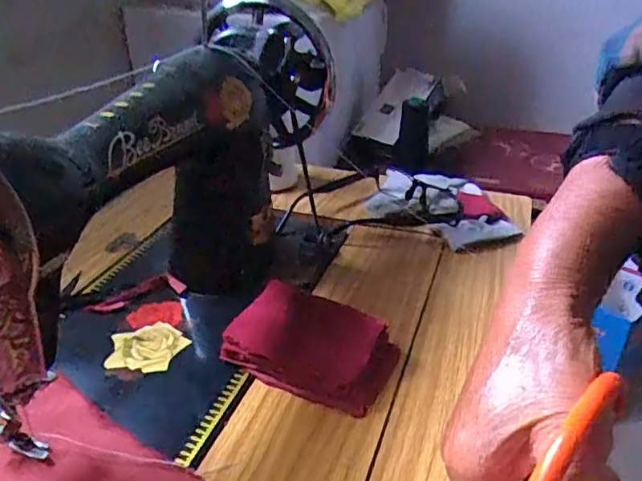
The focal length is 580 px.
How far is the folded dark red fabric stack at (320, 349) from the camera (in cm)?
39.8
